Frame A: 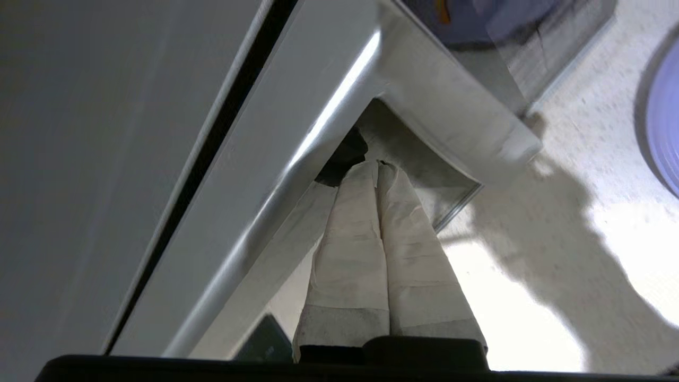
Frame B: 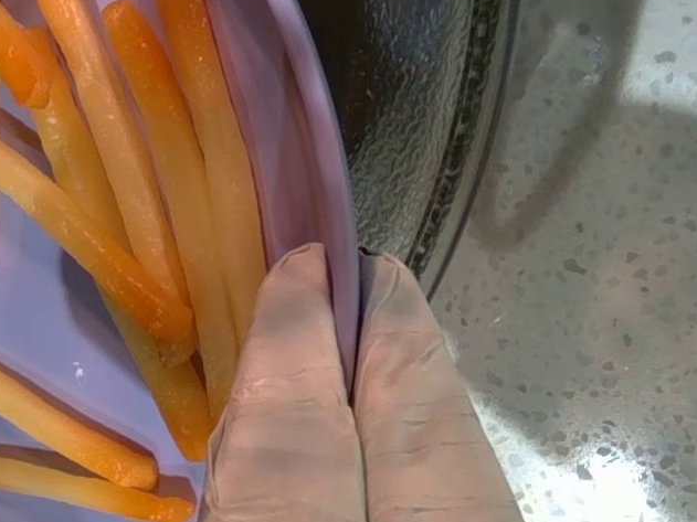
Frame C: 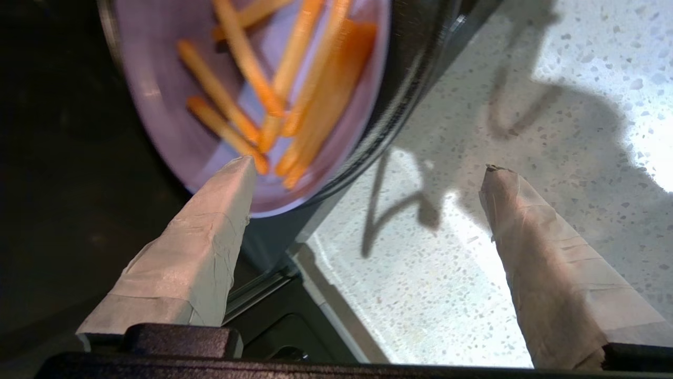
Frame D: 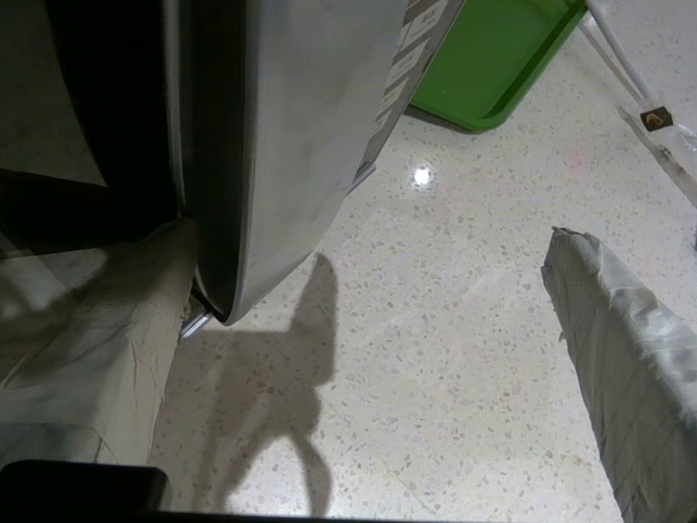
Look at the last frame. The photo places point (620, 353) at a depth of 9.7 centimetres.
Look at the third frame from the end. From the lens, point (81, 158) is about 15.7 centimetres away.
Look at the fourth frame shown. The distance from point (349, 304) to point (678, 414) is 21.8 centimetres.
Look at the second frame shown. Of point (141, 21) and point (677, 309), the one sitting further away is point (677, 309).
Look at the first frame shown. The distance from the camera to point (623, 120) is 27.9 centimetres.
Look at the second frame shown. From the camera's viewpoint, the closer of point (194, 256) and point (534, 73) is point (194, 256).
